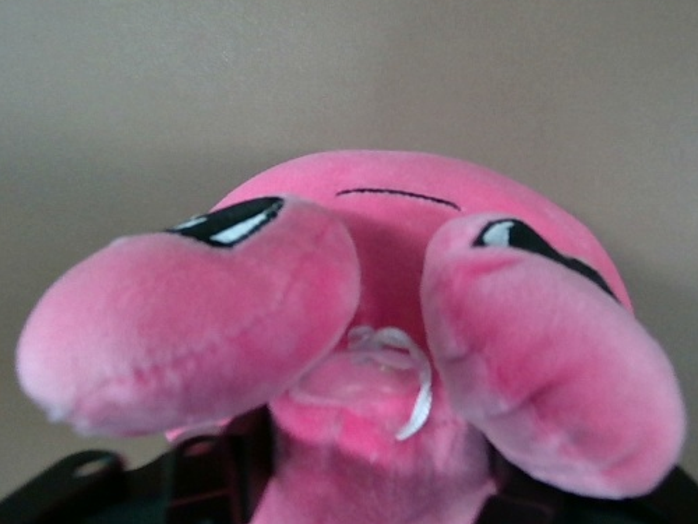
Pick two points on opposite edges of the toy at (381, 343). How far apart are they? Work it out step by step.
Real size ≈ 12.7 cm
Opposite edges: (18, 347), (655, 341)
Size in pixels = √((655 - 18)² + (347 - 341)²) = 637 px
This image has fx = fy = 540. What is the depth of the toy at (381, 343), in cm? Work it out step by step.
Distance from the camera = focal length × real size / size in pixels = 540 × 12.7 / 637 = 10.8 cm
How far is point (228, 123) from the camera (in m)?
0.267
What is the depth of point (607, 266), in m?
0.260
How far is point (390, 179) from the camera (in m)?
0.191
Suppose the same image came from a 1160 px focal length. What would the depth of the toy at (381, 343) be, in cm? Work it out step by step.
Distance from the camera = focal length × real size / size in pixels = 1160 × 12.7 / 637 = 23.1 cm
